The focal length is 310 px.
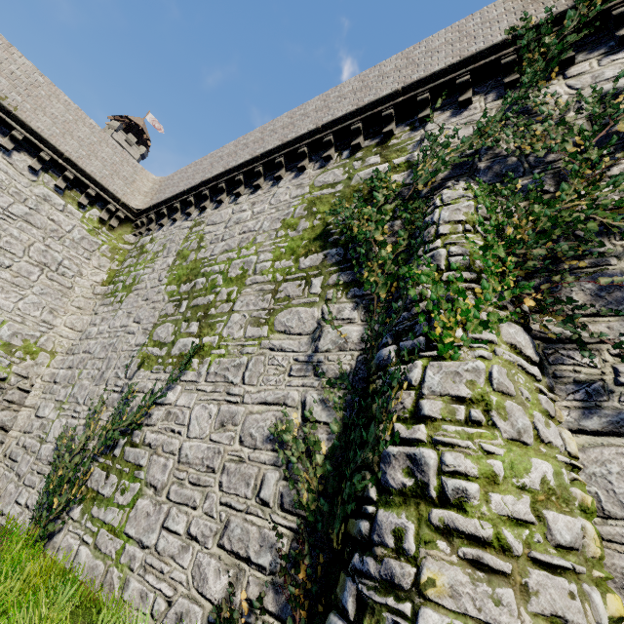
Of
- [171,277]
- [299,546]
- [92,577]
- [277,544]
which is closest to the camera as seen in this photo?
[299,546]

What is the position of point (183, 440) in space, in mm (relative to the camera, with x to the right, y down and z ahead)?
(-2896, 2896, 7047)

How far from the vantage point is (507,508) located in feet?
9.81

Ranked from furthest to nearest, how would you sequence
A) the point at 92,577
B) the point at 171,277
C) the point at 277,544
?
the point at 171,277 > the point at 92,577 > the point at 277,544

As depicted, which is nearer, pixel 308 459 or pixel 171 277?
pixel 308 459

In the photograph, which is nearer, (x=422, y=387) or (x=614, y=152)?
(x=422, y=387)

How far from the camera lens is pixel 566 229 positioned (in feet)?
15.4

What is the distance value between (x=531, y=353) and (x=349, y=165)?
7362mm

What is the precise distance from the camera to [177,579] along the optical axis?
17.8 feet

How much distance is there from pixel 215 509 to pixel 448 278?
18.7 ft

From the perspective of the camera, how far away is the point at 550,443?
135 inches

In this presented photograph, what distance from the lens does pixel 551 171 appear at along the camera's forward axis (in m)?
5.78

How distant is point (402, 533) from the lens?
3.25 m

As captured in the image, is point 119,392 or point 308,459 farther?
point 119,392

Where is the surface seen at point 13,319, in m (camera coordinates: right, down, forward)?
(-11.75, 0.29, 12.27)

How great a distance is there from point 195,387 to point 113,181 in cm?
1335

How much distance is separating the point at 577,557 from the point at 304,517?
11.1 ft

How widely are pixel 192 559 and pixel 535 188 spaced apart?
9.09 metres

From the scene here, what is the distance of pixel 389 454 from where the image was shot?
3.75 m

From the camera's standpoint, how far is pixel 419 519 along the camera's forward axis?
10.6ft

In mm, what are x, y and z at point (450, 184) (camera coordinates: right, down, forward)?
(3011, -2758, 6762)

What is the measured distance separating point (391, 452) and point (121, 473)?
279 inches

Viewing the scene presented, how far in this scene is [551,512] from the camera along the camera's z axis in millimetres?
3018
